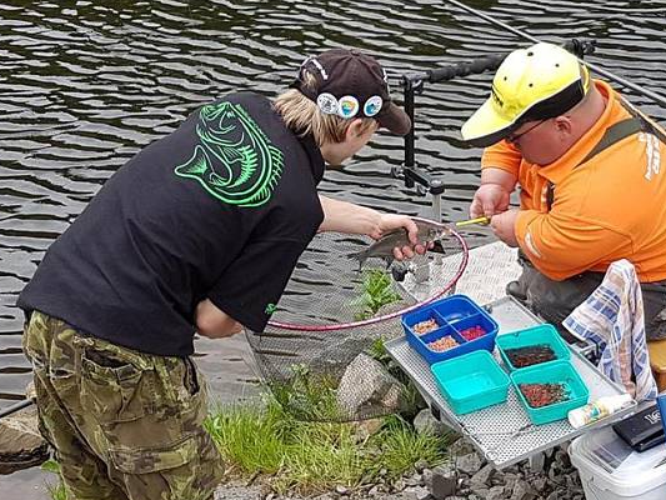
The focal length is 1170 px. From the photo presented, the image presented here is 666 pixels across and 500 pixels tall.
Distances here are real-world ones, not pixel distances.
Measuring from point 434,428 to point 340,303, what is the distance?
662 millimetres

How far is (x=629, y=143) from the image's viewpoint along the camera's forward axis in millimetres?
4075

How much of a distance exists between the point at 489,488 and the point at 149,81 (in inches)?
234

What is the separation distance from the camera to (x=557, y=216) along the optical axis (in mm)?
4071

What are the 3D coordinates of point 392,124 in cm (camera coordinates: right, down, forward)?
(19, -40, 374)

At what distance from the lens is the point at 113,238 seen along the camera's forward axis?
137 inches

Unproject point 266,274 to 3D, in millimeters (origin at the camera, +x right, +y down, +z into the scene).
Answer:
(-193, 71, 3406)

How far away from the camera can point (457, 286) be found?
210 inches

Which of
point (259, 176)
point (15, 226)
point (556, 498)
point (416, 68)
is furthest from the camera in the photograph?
point (416, 68)

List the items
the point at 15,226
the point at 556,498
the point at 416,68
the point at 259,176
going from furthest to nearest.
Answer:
the point at 416,68 > the point at 15,226 > the point at 556,498 > the point at 259,176

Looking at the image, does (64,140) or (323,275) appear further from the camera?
(64,140)

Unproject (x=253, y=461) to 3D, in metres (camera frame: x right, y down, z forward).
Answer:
(-0.34, 0.91, 5.06)

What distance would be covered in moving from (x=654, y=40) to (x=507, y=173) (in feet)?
19.2

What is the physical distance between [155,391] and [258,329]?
15.5 inches

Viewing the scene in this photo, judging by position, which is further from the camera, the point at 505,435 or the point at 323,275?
the point at 323,275

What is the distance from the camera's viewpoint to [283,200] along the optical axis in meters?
3.36

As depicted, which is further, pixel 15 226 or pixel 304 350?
pixel 15 226

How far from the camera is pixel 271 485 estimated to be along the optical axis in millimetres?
4917

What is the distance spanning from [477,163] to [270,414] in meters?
3.75

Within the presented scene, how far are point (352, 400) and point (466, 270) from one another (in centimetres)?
96

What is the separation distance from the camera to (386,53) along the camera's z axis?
32.3 ft

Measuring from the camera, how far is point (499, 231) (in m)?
4.47

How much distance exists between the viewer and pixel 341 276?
4980mm
